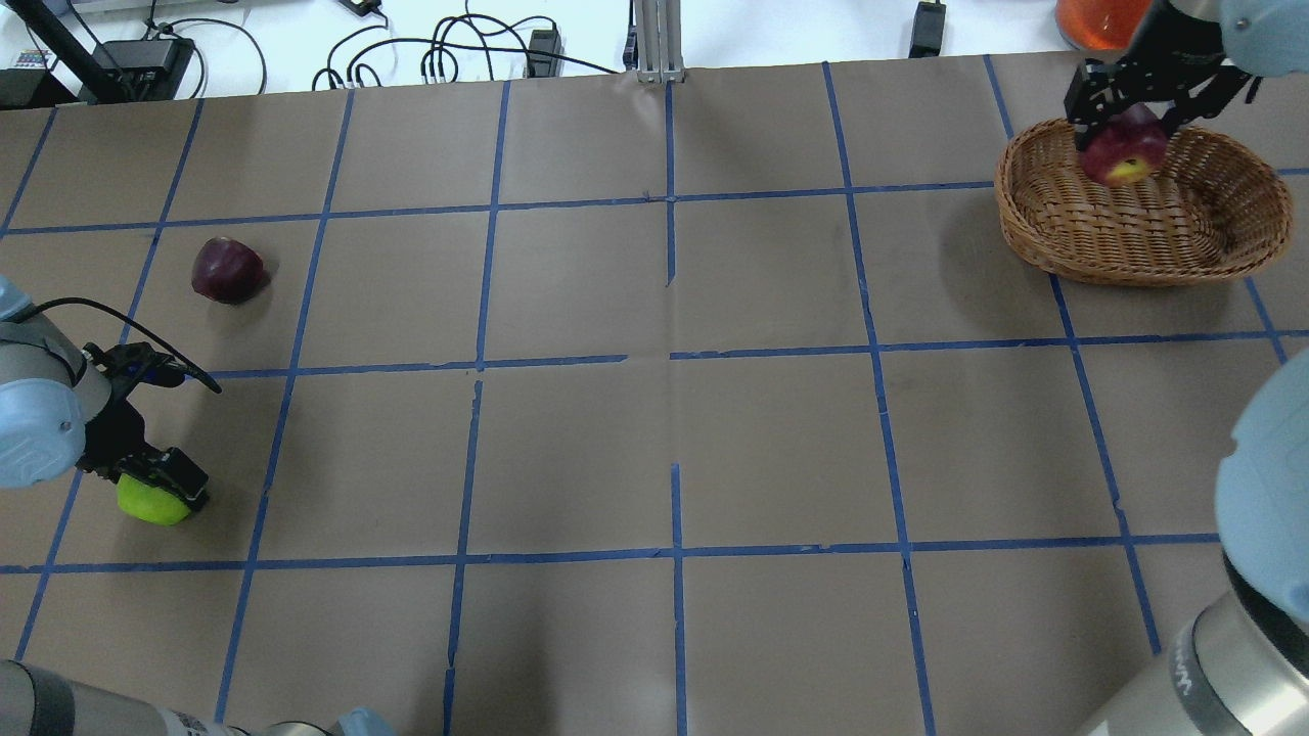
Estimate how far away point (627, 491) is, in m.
0.815
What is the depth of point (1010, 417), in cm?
83.1
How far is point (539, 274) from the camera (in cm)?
94.2
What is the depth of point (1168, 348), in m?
0.854
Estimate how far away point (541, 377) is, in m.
0.880
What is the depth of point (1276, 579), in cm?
24.8
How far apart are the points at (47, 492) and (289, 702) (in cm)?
42.0
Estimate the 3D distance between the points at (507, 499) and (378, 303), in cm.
32.8
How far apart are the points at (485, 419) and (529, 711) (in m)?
0.328
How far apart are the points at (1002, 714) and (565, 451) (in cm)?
52.9
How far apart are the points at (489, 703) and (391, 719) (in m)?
0.102
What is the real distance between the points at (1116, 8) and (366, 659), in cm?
134.0
